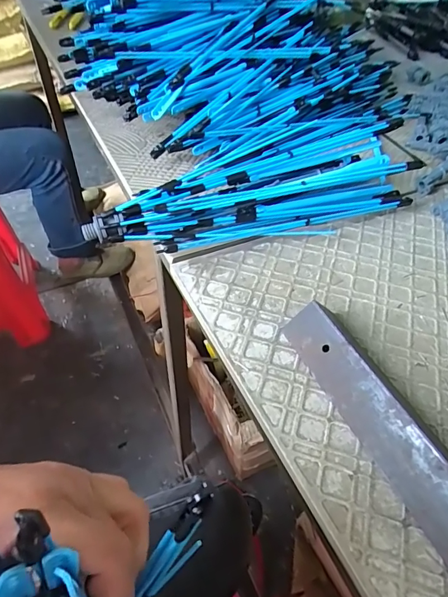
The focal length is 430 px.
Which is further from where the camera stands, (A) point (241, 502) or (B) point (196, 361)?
(B) point (196, 361)

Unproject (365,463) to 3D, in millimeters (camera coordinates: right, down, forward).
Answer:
(88, 103, 267)

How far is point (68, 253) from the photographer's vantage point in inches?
47.99

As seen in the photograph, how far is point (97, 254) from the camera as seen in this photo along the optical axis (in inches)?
49.19

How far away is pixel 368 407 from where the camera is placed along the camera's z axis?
0.277 metres

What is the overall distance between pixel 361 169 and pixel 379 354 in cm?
19.5

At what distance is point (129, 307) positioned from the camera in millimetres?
1208

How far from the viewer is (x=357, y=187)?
16.64 inches

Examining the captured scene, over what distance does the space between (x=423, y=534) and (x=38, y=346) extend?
1216mm

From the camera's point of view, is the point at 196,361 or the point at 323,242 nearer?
the point at 323,242

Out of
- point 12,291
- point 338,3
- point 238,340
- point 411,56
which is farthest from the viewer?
point 12,291

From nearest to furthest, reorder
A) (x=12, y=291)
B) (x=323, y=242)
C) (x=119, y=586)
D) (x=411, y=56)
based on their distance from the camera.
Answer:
(x=119, y=586), (x=323, y=242), (x=411, y=56), (x=12, y=291)

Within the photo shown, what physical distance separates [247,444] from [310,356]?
0.621 metres

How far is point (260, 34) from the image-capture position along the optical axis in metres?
0.499

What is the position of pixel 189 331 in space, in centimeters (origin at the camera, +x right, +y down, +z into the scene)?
(-8.5, 8.1, 105.2)

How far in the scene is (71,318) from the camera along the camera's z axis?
1328 millimetres

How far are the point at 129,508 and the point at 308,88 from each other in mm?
504

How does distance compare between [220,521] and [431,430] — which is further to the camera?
[220,521]

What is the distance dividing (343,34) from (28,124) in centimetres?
72.2

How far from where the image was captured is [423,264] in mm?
399

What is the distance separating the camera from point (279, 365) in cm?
31.7

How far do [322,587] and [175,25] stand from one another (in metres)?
0.998

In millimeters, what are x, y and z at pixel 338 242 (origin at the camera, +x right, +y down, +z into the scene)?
(111, -55, 416)
